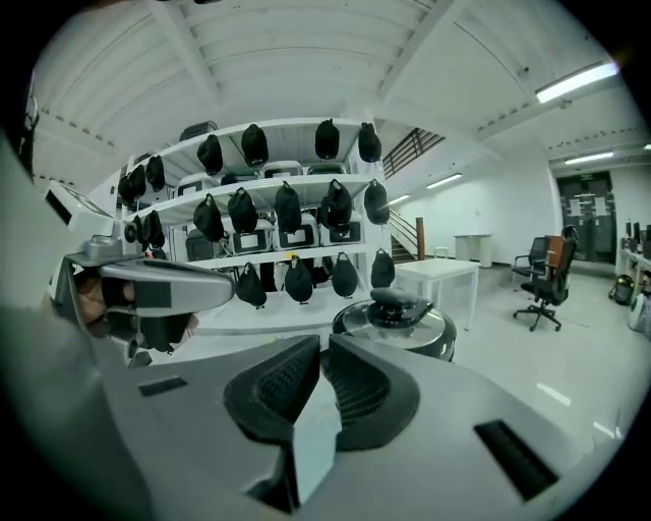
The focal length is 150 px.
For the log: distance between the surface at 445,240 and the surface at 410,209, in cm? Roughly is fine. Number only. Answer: 177
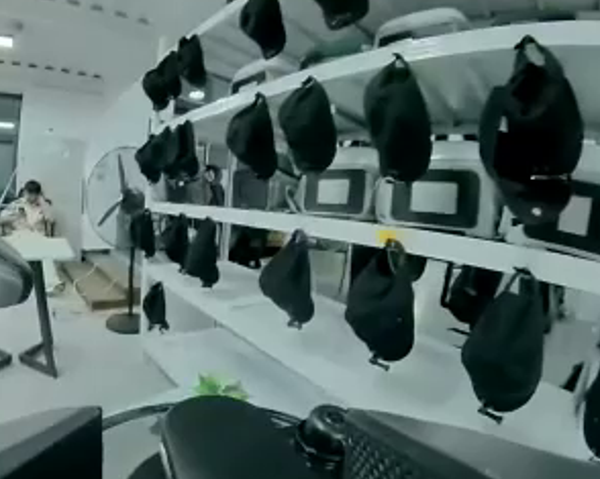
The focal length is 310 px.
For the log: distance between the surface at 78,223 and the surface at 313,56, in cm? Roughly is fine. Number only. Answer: 381
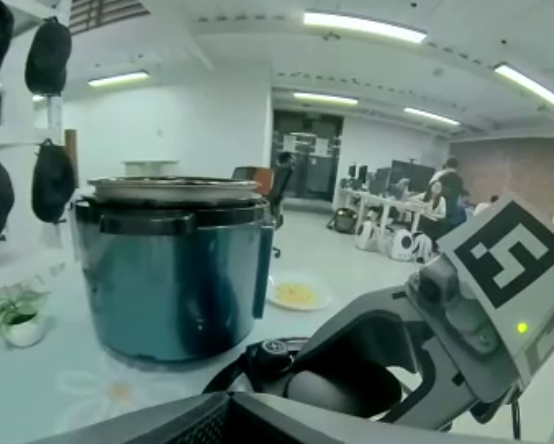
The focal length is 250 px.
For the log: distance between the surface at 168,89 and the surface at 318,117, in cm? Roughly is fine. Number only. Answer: 316
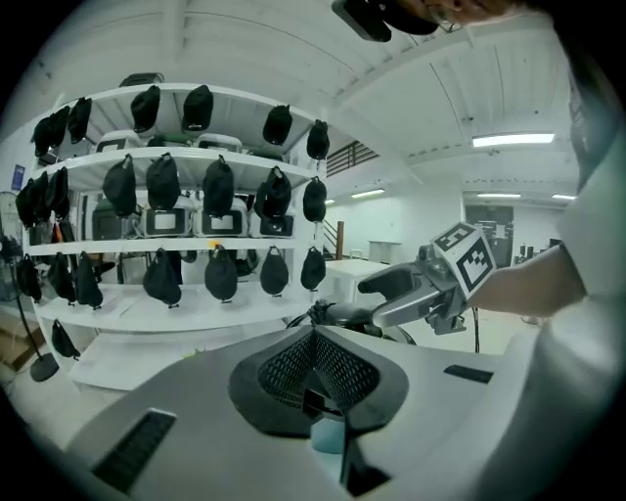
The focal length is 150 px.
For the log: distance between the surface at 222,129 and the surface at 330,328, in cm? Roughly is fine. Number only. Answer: 141
